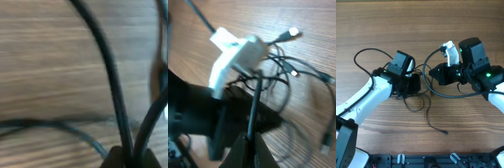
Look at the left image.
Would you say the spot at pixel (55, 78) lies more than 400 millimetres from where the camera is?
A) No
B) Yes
A

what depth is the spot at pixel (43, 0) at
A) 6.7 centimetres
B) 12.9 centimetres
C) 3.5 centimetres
B

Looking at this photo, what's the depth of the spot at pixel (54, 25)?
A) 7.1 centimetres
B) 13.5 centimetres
B

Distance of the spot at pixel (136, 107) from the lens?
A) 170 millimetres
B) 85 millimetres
A

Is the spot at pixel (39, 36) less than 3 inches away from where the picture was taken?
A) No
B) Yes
A

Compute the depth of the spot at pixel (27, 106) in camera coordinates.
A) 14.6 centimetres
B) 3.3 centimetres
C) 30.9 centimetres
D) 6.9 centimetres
A

